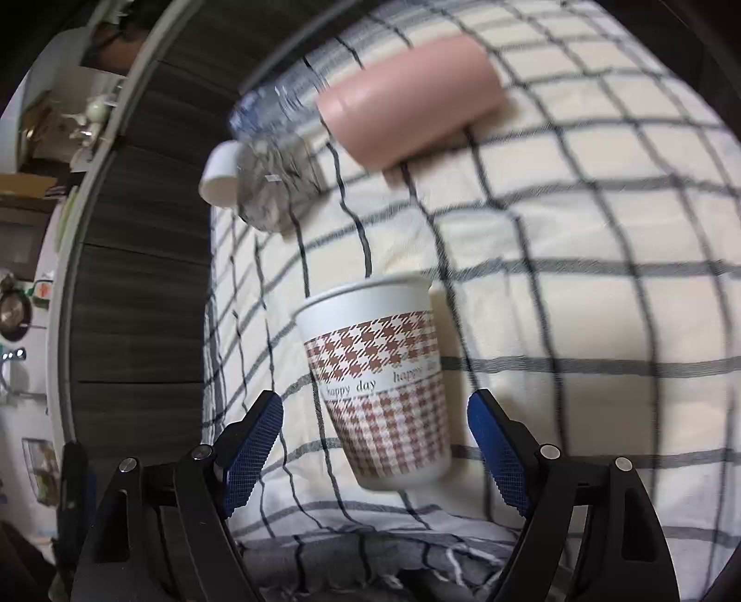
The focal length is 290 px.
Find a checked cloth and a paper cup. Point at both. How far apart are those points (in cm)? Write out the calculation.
Checked cloth: at (579, 222), depth ~ 11.5 cm
Paper cup: at (385, 389), depth ~ 11.2 cm
Gap in the image plane ~ 12.9 cm
Depth gap = 11.5 - 11.2 = 0.3 cm
Distance = sqrt(gap in the image plane**2 + depth gap**2) = sqrt(12.9**2 + 0.3**2) = 12.9 cm
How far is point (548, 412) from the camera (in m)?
0.118
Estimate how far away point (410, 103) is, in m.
0.126
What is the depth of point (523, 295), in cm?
13.2
